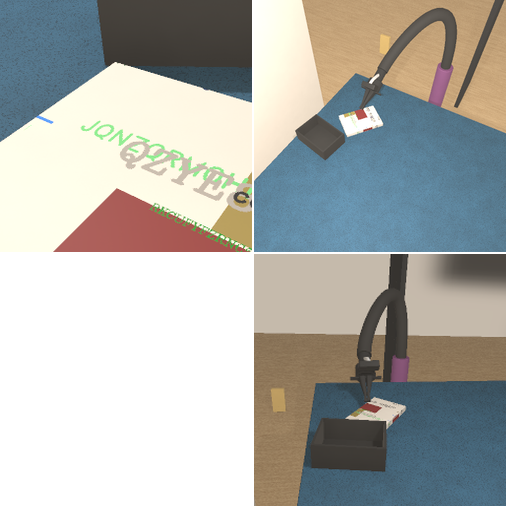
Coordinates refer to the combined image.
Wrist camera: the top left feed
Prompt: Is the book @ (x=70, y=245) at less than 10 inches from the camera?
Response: Yes

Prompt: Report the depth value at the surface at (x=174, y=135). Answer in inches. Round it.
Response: 7 inches

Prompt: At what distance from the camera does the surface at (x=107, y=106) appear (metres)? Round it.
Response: 0.19 metres

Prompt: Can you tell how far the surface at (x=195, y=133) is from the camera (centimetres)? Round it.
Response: 17 centimetres

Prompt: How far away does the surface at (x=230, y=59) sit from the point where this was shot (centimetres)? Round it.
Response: 25 centimetres

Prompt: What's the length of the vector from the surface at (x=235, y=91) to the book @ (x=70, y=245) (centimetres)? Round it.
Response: 14 centimetres

